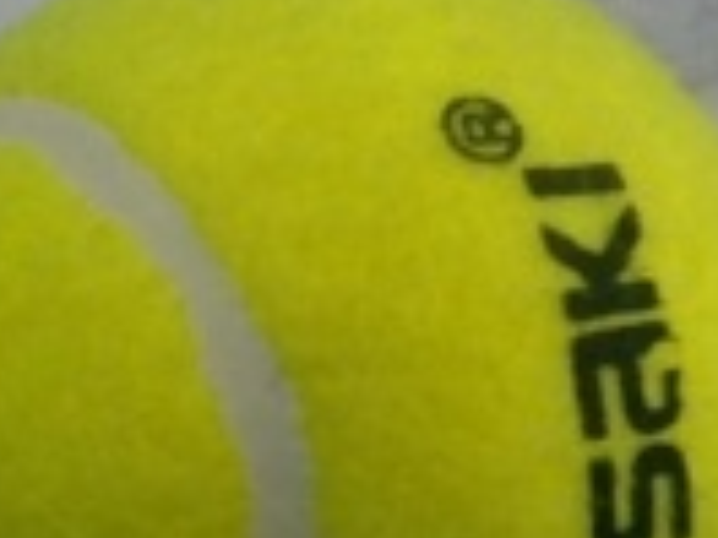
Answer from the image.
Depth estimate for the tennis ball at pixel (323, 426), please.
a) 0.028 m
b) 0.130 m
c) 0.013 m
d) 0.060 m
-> d
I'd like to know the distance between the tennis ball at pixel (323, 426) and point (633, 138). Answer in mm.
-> 26 mm
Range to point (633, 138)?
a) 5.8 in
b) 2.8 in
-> b
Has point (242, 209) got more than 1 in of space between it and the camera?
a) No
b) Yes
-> b
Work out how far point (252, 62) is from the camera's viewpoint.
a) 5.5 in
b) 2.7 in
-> b
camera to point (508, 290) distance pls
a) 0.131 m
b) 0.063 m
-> b
